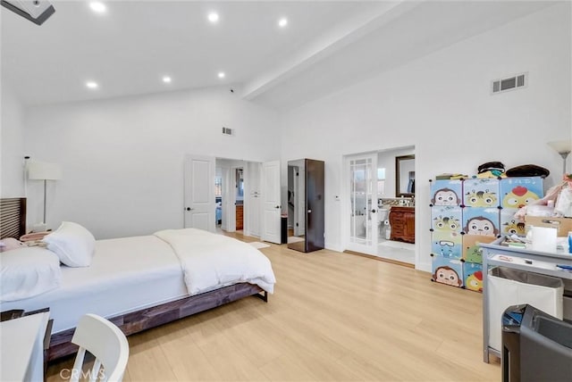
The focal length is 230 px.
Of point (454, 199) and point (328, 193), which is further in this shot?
point (328, 193)

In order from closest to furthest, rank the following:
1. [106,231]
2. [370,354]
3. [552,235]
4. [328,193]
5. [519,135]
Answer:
[552,235] → [370,354] → [519,135] → [106,231] → [328,193]

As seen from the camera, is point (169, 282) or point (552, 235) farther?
point (169, 282)

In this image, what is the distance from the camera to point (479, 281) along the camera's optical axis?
9.91ft

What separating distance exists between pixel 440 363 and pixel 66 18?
13.9ft

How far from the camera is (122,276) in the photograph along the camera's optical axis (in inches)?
75.2

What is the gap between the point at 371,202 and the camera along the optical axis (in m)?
4.68

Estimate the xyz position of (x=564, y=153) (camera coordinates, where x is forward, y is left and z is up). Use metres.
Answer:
(2.55, -3.05, 0.41)

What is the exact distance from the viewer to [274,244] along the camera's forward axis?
18.9 ft

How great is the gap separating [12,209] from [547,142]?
6.33m

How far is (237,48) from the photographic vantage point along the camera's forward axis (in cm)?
356

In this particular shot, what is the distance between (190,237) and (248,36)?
2.88 meters

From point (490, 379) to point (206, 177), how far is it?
4.84 m

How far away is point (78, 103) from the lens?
12.4ft

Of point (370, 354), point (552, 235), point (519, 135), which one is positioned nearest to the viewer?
point (552, 235)

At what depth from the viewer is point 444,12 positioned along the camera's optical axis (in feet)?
9.46

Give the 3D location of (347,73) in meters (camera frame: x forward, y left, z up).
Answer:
(4.43, -1.17, 2.24)

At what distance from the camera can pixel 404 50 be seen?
3.66m

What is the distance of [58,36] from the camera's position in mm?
2234

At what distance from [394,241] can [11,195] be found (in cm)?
693

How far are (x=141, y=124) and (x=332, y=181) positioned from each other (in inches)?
158

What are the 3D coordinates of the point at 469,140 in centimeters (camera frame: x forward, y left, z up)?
(338, -267, 73)

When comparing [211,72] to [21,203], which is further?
[211,72]
